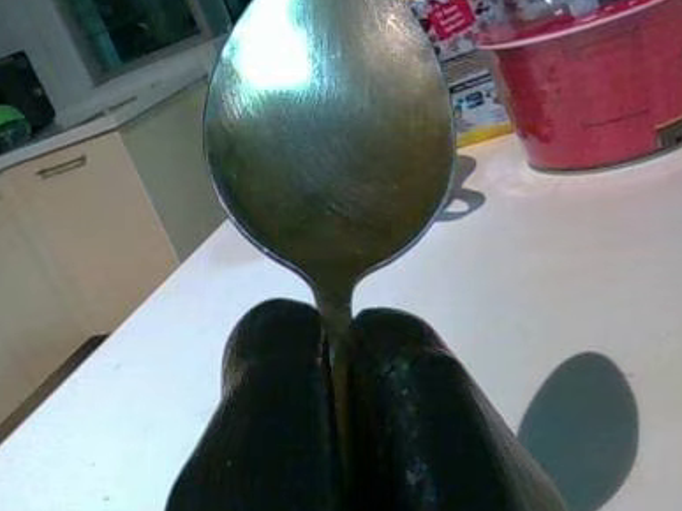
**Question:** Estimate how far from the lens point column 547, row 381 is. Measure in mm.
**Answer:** Maybe 255mm.

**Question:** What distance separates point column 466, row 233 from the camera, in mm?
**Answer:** The camera is 394mm from point column 466, row 233.

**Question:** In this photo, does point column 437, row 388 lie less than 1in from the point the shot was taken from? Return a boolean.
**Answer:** False

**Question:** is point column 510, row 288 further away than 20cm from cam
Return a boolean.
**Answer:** True

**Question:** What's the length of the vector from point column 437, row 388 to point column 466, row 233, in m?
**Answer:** Roughly 0.324m.

